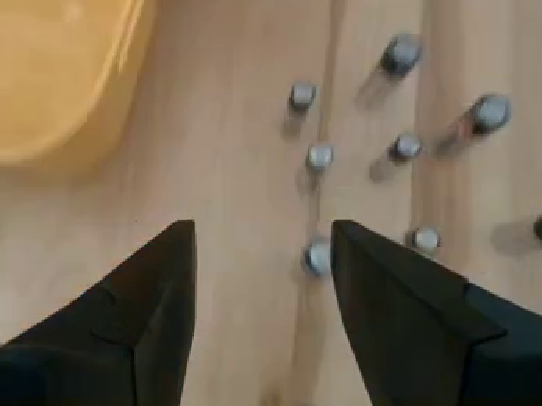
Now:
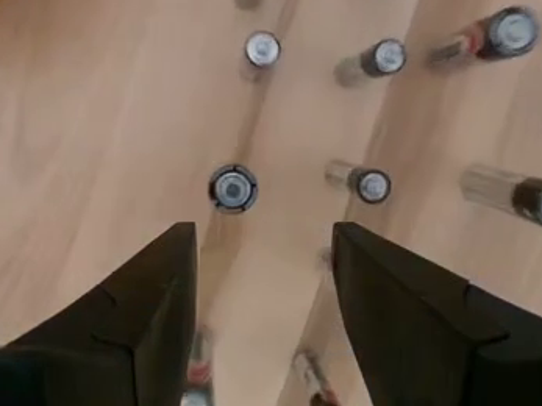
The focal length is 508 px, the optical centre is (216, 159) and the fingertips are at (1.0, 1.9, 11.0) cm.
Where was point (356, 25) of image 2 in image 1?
[375, 137]
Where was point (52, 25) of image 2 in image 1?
[146, 176]
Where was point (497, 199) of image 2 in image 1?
[524, 240]
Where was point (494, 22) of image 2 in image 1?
[475, 109]
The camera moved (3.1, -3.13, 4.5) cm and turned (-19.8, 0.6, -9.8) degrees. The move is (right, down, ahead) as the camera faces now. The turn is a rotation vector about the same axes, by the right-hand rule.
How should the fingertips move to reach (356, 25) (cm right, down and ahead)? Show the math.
Match in image 1: (375, 137)
Lens distortion: small
Corrected for the turn = (375, 137) rotated by (19.8, -0.6, 9.8) degrees = (397, -18)
Disparity in y = -18 - 25 = -43 px
Pixels from centre = -18 - 159 = -177 px
Depth = (focal length * move down - pixels from centre * move ahead) / disparity = (508 * (-3.13) - (-177) * 4.5) / (-43) = (-1590.04 - (-796.5)) / (-43) = -793.54 / (-43) = 18.5 cm
Right of the camera = (x - centre x) * depth / focal length = (356 - 216) * 18.5 / 508 = 5.1 cm
Down from the camera = (y - centre y) * depth / focal length = (25 - 159) * 18.5 / 508 = -4.9 cm
From the fingertips = (right, down, depth) - fingertips = (5.1, -4.9, 18.5) - (1.0, 1.9, 11.0) = (4.1, -6.8, 7.5) cm
Between the fingers? no
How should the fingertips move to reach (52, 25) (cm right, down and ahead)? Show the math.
Match in image 1: (146, 176)
Lens distortion: small
Corrected for the turn = (146, 176) rotated by (19.8, -0.6, 9.8) degrees = (150, -18)
Disparity in x = 150 - 52 = 98 px
Pixels from centre = 150 - 216 = -66 px
Depth = (focal length * move right - pixels from centre * move ahead) / disparity = (508 * 3.1 - (-66) * 4.5) / 98 = (1574.8 - (-297)) / 98 = 1871.8 / 98 = 19.1 cm
Right of the camera = (x - centre x) * depth / focal length = (52 - 216) * 19.1 / 508 = -6.2 cm
Down from the camera = (y - centre y) * depth / focal length = (25 - 159) * 19.1 / 508 = -5.0 cm
From the fingertips = (right, down, depth) - fingertips = (-6.2, -5.0, 19.1) - (1.0, 1.9, 11.0) = (-7.2, -6.9, 8.1) cm
Between the fingers? no
